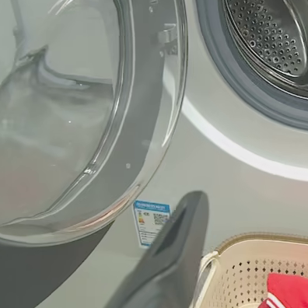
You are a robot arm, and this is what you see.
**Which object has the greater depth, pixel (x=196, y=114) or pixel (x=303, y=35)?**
pixel (x=303, y=35)

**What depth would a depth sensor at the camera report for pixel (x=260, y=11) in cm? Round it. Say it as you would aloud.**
seventy-seven centimetres

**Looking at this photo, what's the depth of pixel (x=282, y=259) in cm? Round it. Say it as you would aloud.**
fifty-seven centimetres

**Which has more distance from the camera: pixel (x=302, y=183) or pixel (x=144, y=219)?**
pixel (x=144, y=219)

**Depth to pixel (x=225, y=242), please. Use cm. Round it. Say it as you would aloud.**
sixty centimetres

